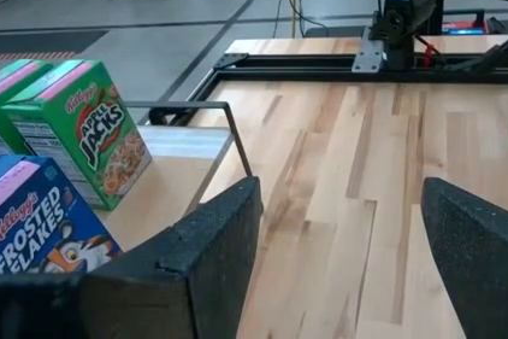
Query: What distance along the pointing axis separates the jaws from the blue cereal box at (16,224)? Report lengths in centimetres.
Result: 8.6 cm
Query: Which vertical way does the arm shift, in its camera's picture, to aim straight at the blue cereal box at (16,224)?
Result: down
Query: How far should the end effector advance along its axis to be level with the green cereal box at (69,115)? Report lengths in centimetres.
Result: 20.0 cm
Query: Which direction, left or right, aligns the end effector with the green cereal box at (69,115)?
Result: left
Query: From the wrist camera, does the blue cereal box at (16,224) show up left or right of the gripper?
Result: left
